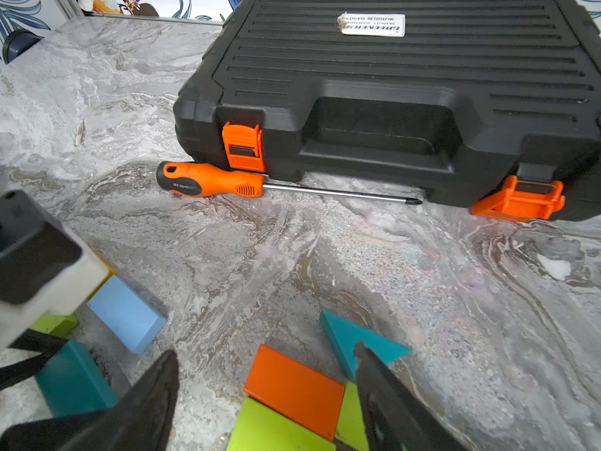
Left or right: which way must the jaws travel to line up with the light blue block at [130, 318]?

Left.

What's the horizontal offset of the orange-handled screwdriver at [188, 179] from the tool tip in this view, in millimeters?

79 mm left.

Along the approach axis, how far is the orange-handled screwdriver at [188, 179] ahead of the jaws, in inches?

6.7 in.

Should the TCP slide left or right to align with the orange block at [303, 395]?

Right.

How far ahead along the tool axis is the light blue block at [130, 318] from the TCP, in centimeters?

8.1 cm.

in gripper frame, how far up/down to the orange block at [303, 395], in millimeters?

77 mm down.

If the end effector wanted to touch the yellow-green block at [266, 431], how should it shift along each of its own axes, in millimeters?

2 mm left, 88 mm down, 21 mm forward.

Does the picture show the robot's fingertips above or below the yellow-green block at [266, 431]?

Above.

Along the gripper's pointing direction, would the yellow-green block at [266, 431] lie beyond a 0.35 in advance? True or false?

True.

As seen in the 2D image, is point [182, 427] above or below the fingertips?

Below.

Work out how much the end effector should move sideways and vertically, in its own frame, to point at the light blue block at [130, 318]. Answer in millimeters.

109 mm left, 64 mm down.

